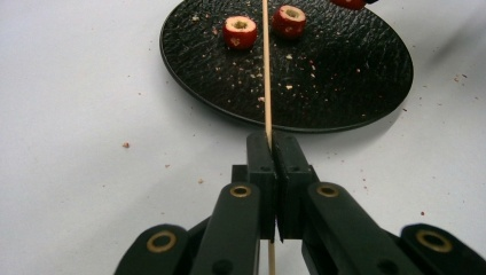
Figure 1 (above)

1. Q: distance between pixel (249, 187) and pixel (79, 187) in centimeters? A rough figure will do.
12 cm
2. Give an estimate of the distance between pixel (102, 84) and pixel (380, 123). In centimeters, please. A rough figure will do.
22 cm
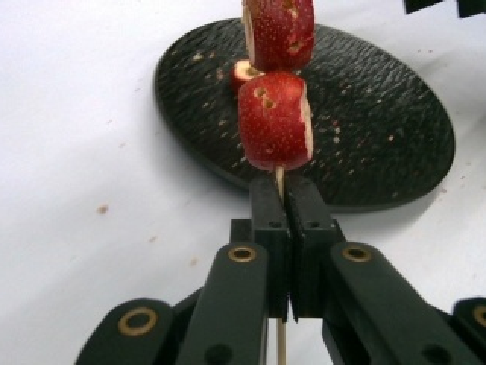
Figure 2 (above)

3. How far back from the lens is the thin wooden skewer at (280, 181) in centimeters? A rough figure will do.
9 cm
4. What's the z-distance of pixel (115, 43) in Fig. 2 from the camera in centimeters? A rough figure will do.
27 cm
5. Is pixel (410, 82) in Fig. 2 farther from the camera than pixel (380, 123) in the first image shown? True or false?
true
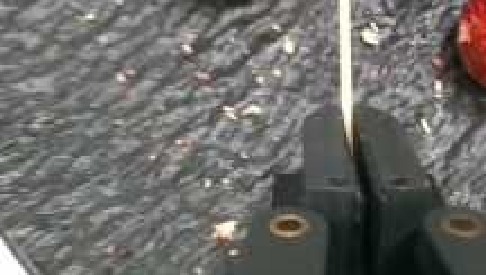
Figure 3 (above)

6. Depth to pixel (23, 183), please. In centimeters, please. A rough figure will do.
11 cm
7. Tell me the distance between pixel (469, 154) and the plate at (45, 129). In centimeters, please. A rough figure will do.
10 cm
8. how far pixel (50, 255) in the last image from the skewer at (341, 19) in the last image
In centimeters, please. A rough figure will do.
9 cm
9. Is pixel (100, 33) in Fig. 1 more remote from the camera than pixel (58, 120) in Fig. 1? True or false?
true
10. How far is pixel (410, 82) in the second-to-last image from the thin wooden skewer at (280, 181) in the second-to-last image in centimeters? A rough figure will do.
22 cm
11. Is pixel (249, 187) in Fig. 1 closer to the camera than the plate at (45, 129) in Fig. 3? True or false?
true
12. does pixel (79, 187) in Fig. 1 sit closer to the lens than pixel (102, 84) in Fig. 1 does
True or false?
true
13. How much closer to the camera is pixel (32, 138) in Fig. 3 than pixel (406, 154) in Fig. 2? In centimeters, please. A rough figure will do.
10 cm
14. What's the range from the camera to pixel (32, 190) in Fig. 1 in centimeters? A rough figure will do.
14 cm
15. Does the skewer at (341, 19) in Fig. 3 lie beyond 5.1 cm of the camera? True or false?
true
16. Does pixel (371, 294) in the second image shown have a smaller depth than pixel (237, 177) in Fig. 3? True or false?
true
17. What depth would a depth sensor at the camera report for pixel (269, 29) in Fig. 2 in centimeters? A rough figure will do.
8 cm
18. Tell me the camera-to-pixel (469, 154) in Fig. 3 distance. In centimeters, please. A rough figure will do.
12 cm
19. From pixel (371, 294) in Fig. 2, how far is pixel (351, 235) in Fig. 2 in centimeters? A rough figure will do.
13 cm
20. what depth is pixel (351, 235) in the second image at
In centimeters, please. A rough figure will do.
18 cm
